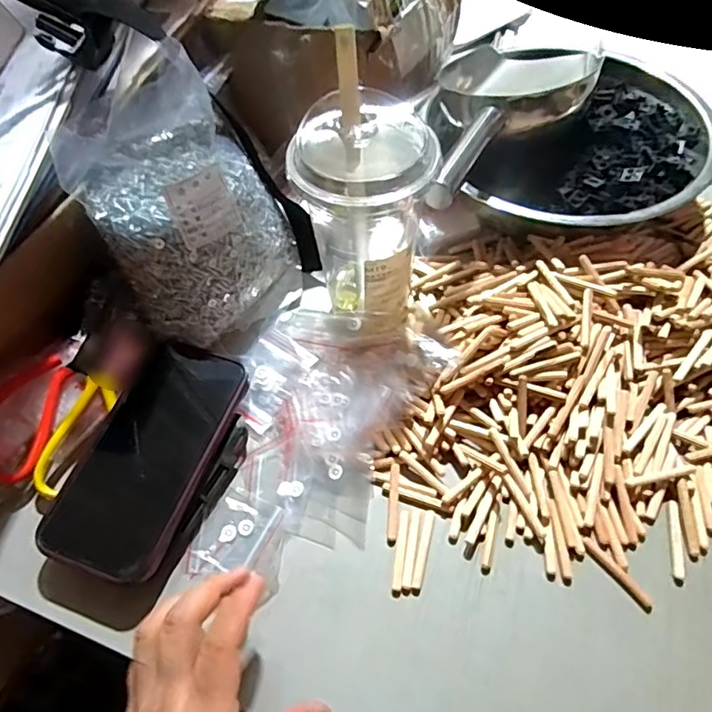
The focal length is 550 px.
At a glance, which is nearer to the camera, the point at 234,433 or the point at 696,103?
the point at 234,433

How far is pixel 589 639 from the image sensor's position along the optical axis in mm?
327

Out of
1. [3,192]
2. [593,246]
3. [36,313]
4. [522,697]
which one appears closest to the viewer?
[522,697]

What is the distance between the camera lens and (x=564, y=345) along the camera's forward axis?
0.384 meters

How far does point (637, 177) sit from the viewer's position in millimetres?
431

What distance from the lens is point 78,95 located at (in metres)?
0.372

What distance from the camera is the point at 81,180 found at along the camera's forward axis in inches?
14.86

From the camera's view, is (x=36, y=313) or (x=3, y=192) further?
(x=36, y=313)

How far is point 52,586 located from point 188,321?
0.649ft

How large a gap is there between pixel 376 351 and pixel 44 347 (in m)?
0.248

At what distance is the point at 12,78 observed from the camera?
40.4 centimetres

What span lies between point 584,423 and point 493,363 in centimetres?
7.2

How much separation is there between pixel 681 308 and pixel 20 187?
17.81 inches

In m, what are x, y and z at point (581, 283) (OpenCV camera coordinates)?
(0.167, -0.054, 0.411)

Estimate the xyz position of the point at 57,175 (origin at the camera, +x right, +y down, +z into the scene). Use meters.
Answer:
(-0.193, -0.117, 0.358)

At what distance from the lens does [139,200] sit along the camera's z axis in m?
0.371

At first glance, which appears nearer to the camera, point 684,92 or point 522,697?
point 522,697

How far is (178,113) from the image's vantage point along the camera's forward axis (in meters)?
0.436

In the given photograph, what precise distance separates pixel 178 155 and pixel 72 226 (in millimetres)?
89

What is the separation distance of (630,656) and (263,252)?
359 mm

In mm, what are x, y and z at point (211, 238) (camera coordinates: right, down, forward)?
(-100, -81, 382)

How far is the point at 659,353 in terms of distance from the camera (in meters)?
0.407

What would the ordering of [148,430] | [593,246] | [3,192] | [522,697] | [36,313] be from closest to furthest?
[522,697]
[3,192]
[36,313]
[593,246]
[148,430]
